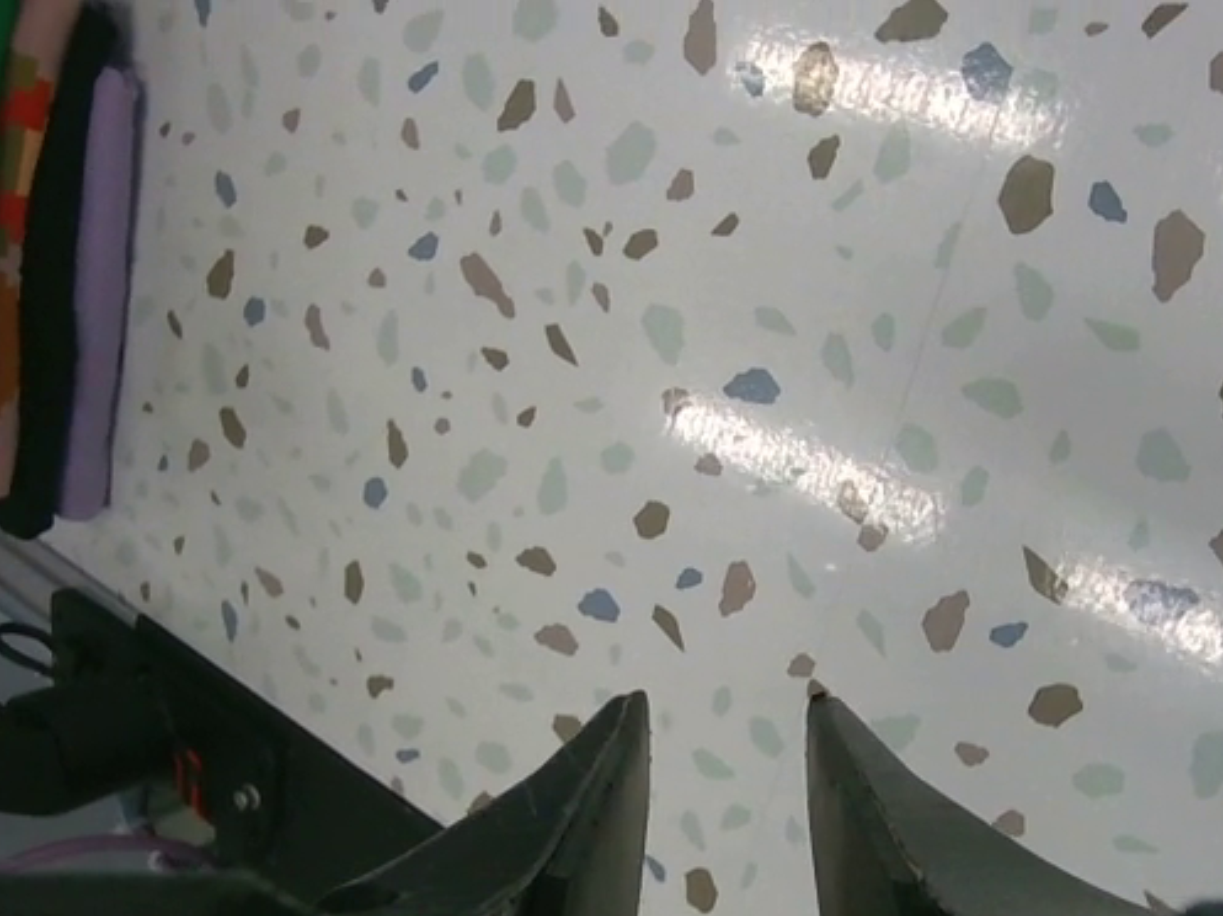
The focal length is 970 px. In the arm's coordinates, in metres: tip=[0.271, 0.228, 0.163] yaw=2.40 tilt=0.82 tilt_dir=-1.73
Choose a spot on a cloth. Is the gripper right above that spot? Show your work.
Cloth: pixel (109, 153)
Where the gripper would land: (999, 562)
Offset right in the picture: about -0.394 m
Offset up in the picture: about 0.150 m
Picture right, in the arm's axes = (cos(yaw), sin(yaw)) = (cos(2.40), sin(2.40)) = (-0.737, 0.675)
Picture up, in the arm's axes = (-sin(yaw), cos(yaw)) = (-0.675, -0.737)
Move = offset right * picture right + offset up * picture up = -0.394 * (-0.737, 0.675) + 0.150 * (-0.675, -0.737) = (0.189, -0.377) m
Goal = tip + move = (0.271, 0.228) + (0.189, -0.377) = (0.460, -0.149) m
Length of the move = sqrt(0.189^2 + (-0.377)^2) = 0.422 m
Lined up (within 0.02 m)? 0.422 >= 0.02, so no
